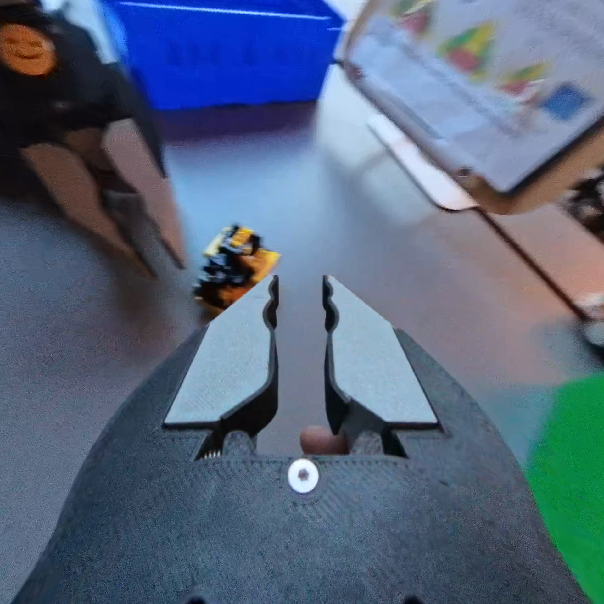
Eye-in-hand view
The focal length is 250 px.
Estimate depth: pixel <360, 205>.
338 mm
Depth estimate for the open instruction booklet @ <474, 91>, please.
276 mm
Is the blue bin @ <225, 55> in excess of 100 mm from the lens?
Yes
For my depth test, please say which of pixel <258, 243> and pixel <492, 147> is the farther object.
Pixel <492, 147>
Which would the camera see as farther away: pixel <511, 22> or pixel <360, 375>?
Pixel <511, 22>
What depth would a depth sensor at the camera report for pixel <125, 375>?
198 mm
What is the true 3D distance from the open instruction booklet @ <474, 91> to the blue bin @ <225, 55>?
299 mm
